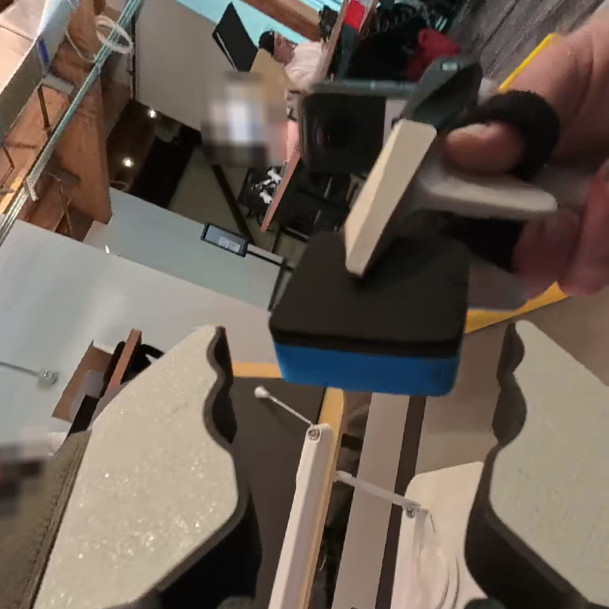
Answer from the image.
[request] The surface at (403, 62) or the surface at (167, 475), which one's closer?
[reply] The surface at (167, 475).
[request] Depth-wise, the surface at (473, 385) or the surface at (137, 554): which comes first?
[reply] The surface at (137, 554).
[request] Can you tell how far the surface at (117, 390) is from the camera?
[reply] 164.7 cm.
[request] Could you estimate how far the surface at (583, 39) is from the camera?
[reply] 17.1 cm.
